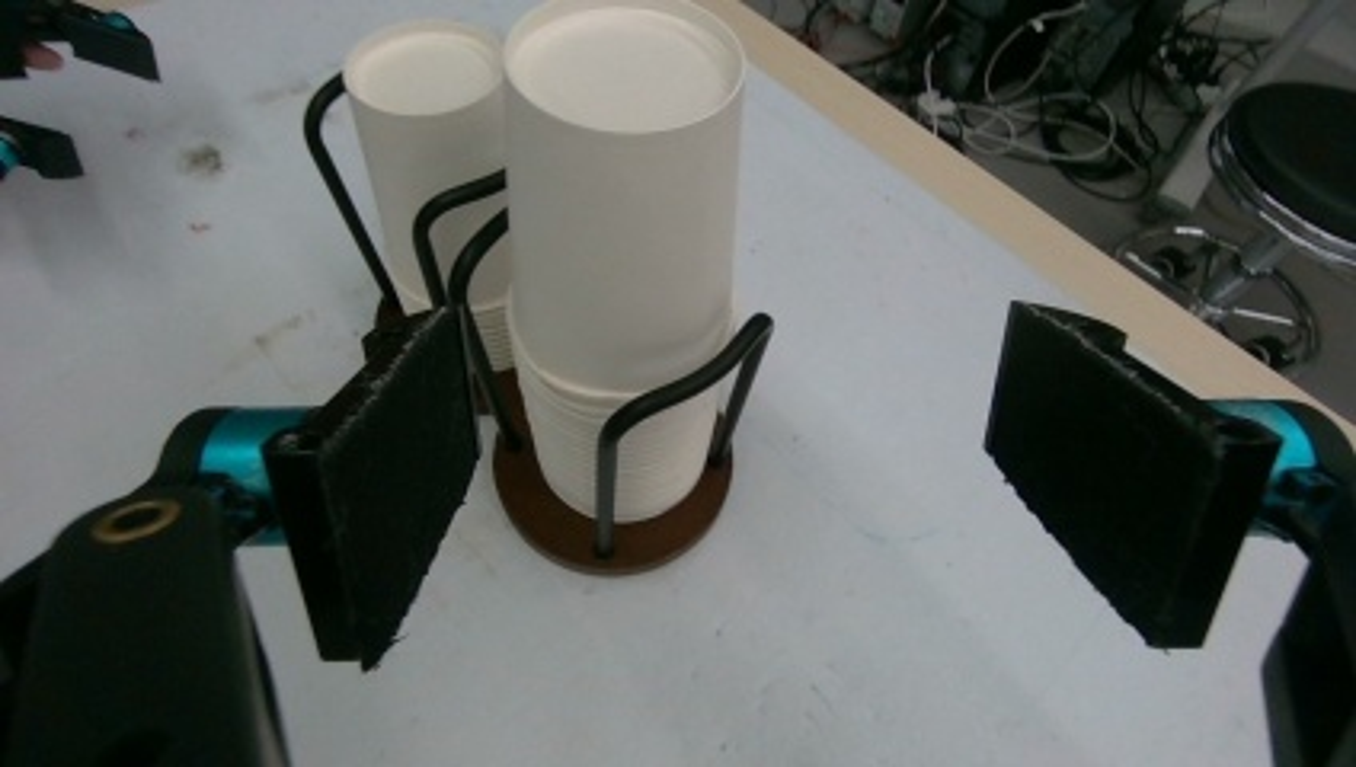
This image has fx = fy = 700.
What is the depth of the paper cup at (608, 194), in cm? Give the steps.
True span ≈ 5.7 cm
Edges: (510, 194), (733, 194)
Span in pixels = 733 − 510 = 223 px
Depth = focal length × true span / span in pixels = 700 × 5.7 / 223 = 17.9 cm
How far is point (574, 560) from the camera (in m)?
0.286
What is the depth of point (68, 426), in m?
0.314
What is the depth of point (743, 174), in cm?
42.8
